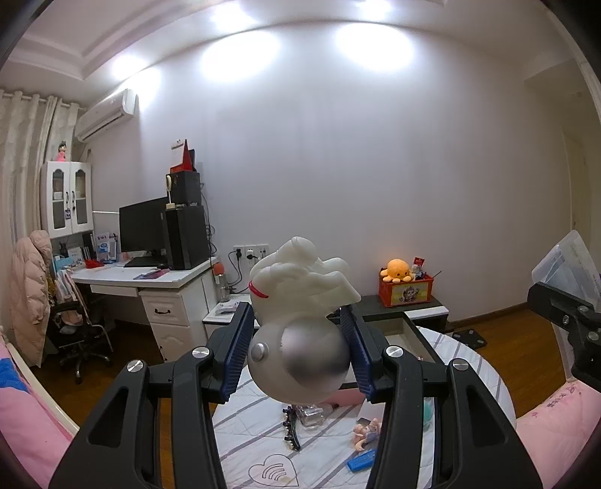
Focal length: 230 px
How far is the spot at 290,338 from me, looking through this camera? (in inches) The camera is 3.2 inches from the spot at 290,338.
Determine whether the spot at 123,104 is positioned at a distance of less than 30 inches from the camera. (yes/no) no
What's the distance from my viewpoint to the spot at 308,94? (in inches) Estimated at 52.2 inches.
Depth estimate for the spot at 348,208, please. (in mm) 1445 millimetres from the camera.
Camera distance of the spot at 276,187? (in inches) Looks like 57.4 inches.
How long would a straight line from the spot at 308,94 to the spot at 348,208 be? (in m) My estimate is 0.834 metres.
